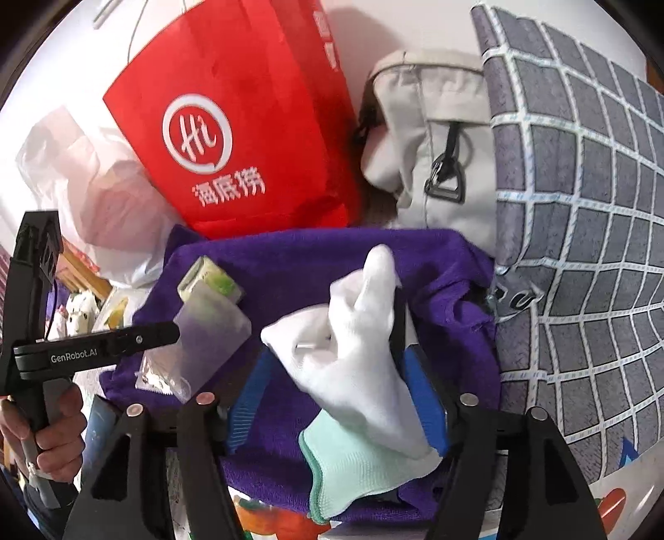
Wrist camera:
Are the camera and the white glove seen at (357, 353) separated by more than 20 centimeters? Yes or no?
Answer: no
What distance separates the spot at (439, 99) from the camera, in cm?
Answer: around 13.8 centimeters
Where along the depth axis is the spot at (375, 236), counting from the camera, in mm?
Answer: around 211 millimeters
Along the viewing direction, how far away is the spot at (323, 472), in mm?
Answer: around 102 millimeters
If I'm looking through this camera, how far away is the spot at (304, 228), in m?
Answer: around 0.237 meters
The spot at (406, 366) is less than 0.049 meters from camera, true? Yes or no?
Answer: no
